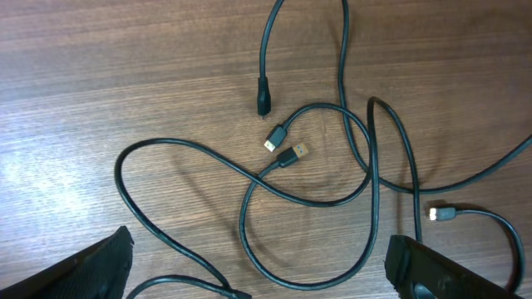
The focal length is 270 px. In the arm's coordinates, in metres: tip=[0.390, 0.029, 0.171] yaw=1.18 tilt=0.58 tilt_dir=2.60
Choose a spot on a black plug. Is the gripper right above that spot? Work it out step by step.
Black plug: pixel (263, 96)
Spot straight below the gripper: (246, 209)
Offset right in the image ≈ 0.013 m
Offset up in the image ≈ 0.109 m
Image right, in the arm's axes = (cos(yaw), sin(yaw)) = (cos(1.18), sin(1.18)) = (0.381, 0.925)
Image up, in the arm's axes = (-sin(yaw), cos(yaw)) = (-0.925, 0.381)
Move = offset right * image right + offset up * image up = 0.013 * (0.381, 0.925) + 0.109 * (-0.925, 0.381) = (-0.096, 0.054) m
Target = tip + move = (0.390, 0.029) + (-0.096, 0.054) = (0.294, 0.083) m
Length of the move = sqrt((-0.096)^2 + 0.054^2) = 0.110 m
Lined up (within 0.02 m)? 0.110 >= 0.02, so no
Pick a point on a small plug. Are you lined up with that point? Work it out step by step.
Small plug: pixel (440, 214)
Spot straight below the gripper: (246, 209)
Offset right in the image ≈ 0.201 m
Offset up in the image ≈ -0.006 m
Image right, in the arm's axes = (cos(yaw), sin(yaw)) = (cos(1.18), sin(1.18)) = (0.381, 0.925)
Image up, in the arm's axes = (-sin(yaw), cos(yaw)) = (-0.925, 0.381)
Move = offset right * image right + offset up * image up = 0.201 * (0.381, 0.925) + (-0.006) * (-0.925, 0.381) = (0.082, 0.184) m
Target = tip + move = (0.390, 0.029) + (0.082, 0.184) = (0.472, 0.213) m
Length of the move = sqrt(0.082^2 + 0.184^2) = 0.201 m
Lined up (within 0.02 m)? 0.201 >= 0.02, so no
